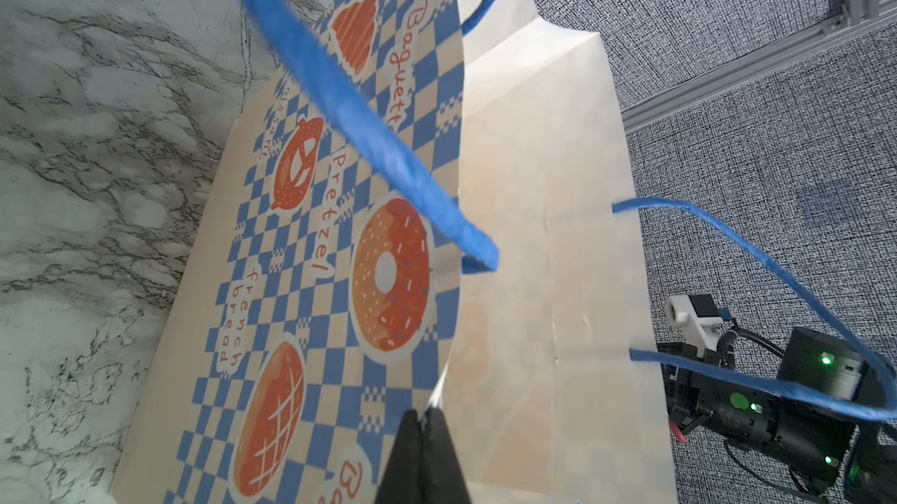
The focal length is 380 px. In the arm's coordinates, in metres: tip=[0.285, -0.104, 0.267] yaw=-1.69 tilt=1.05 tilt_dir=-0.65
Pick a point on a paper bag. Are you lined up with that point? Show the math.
Paper bag: pixel (306, 344)
Going straight down, the gripper lands at: (179, 387)
Error right in the picture ≈ -0.010 m (measured parallel to the ground, though from here the point appears right of the landing spot)
Error up in the picture ≈ 0.019 m
Picture right, in the arm's axes = (cos(yaw), sin(yaw)) = (cos(-1.69), sin(-1.69)) = (-0.119, -0.993)
Picture up, in the arm's axes = (-sin(yaw), cos(yaw)) = (0.993, -0.119)
Move = error right × picture right + error up × picture up = -0.010 × (-0.119, -0.993) + 0.019 × (0.993, -0.119) = (0.020, 0.008) m
Target = tip + move = (0.285, -0.104) + (0.020, 0.008) = (0.305, -0.096) m
Length of the move = √(0.020² + 0.008²) = 0.022 m
Lined up (within 0.02 m)? 0.022 ≥ 0.02, so no
